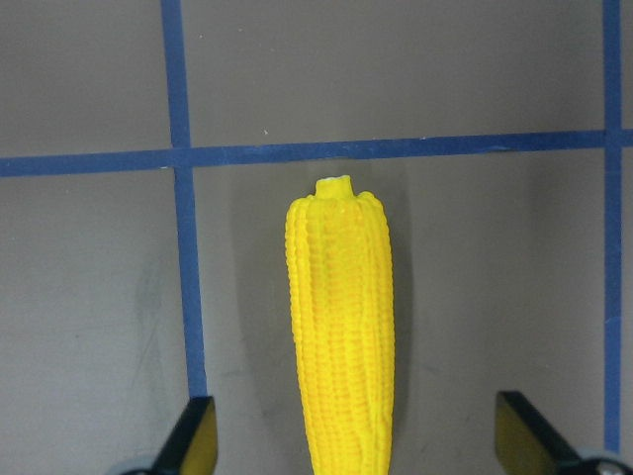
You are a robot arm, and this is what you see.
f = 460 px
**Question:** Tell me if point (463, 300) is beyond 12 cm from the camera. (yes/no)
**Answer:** yes

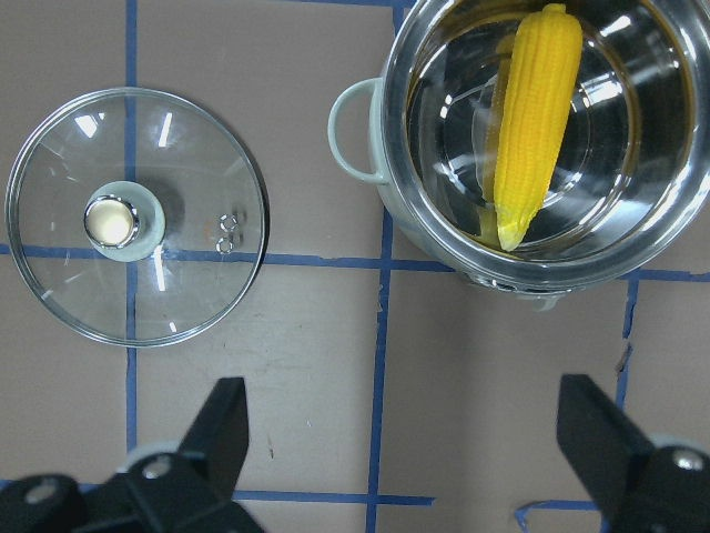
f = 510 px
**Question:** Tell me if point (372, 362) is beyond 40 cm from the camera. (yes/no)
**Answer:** yes

